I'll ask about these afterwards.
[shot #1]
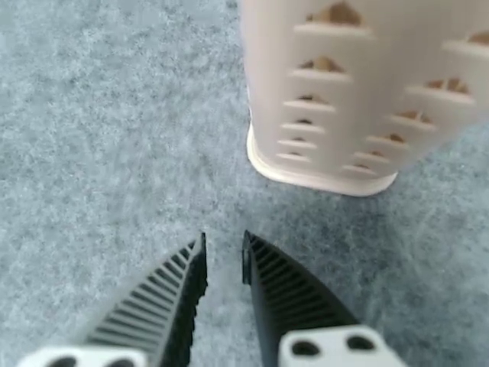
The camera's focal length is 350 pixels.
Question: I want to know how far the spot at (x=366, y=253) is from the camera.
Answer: 14 cm

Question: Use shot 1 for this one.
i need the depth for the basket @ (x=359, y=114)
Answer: 9 cm

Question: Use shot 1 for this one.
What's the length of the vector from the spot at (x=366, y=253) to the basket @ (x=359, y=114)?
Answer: 8 cm

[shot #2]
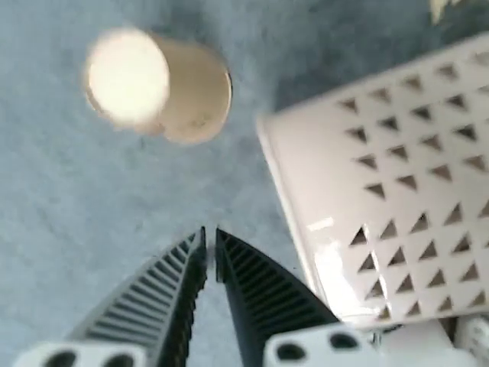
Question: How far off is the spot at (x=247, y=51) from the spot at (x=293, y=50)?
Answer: 3 cm

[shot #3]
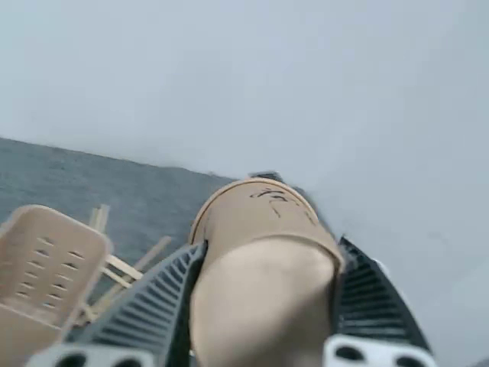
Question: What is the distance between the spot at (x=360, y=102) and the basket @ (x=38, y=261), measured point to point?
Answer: 63 cm

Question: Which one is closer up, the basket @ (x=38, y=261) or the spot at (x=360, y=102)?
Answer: the basket @ (x=38, y=261)

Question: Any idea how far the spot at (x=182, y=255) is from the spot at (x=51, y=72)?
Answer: 52 cm

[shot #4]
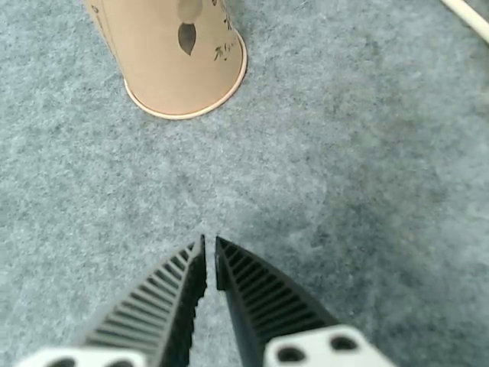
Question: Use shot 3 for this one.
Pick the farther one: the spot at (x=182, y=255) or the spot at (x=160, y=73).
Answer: the spot at (x=160, y=73)

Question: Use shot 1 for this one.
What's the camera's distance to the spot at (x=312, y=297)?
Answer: 9 cm

